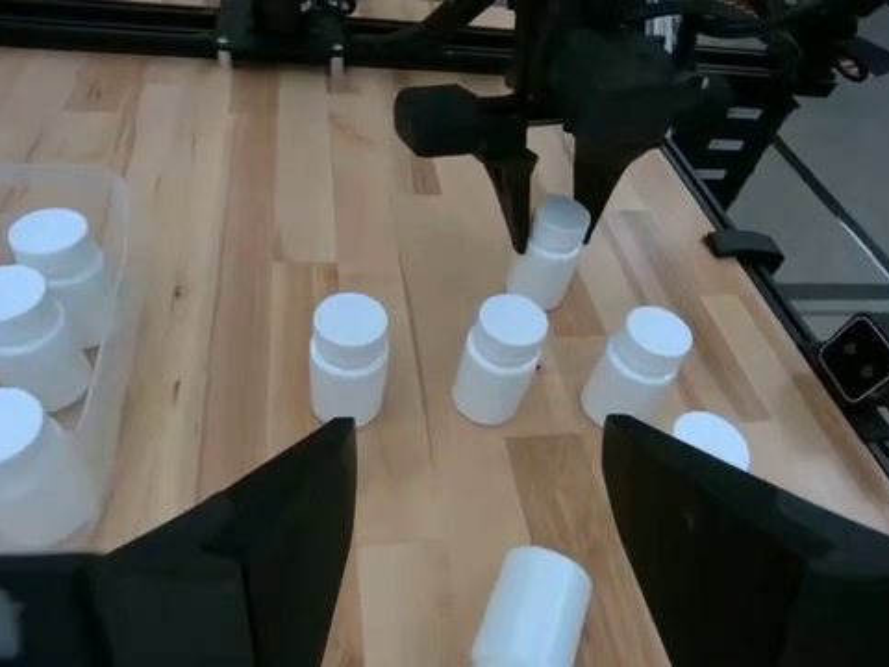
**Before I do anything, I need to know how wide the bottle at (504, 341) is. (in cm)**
4 cm

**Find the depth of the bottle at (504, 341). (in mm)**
296 mm

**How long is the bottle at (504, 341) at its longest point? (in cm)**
8 cm

